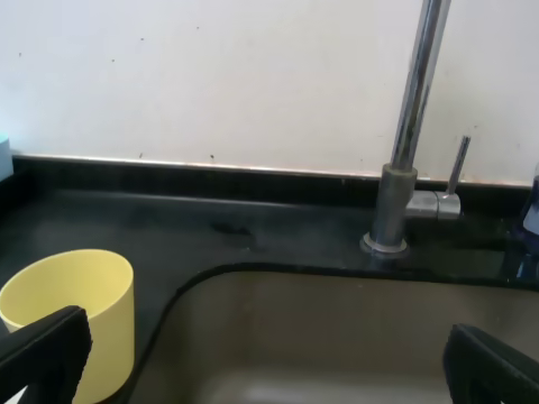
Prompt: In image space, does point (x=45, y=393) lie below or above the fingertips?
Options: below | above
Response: below

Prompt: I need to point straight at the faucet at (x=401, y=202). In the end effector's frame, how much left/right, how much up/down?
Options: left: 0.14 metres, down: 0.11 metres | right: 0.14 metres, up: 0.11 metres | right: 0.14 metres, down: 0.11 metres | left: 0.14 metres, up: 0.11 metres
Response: right: 0.14 metres, down: 0.11 metres

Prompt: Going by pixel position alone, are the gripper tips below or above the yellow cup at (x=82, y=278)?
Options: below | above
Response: below

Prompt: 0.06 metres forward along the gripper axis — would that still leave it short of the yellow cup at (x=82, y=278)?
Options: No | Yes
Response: Yes

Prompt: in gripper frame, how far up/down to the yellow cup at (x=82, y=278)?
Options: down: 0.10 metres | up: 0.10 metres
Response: down: 0.10 metres

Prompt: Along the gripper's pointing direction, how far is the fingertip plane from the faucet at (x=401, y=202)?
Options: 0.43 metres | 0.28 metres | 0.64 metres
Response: 0.28 metres

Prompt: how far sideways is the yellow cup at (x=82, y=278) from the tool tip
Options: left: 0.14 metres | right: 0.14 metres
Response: left: 0.14 metres

